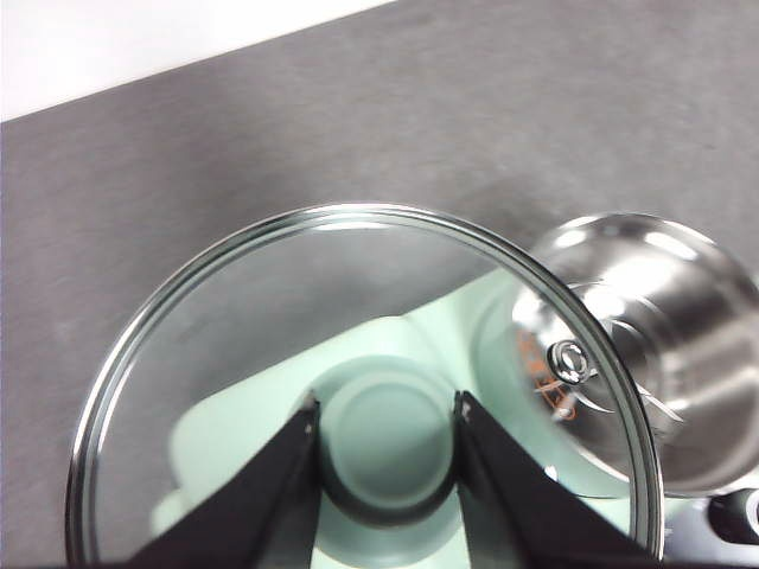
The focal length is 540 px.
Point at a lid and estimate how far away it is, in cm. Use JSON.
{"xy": [428, 328], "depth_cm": 36.1}
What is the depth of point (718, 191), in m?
0.509
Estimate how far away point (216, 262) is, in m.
0.163
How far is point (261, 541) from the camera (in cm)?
7.5
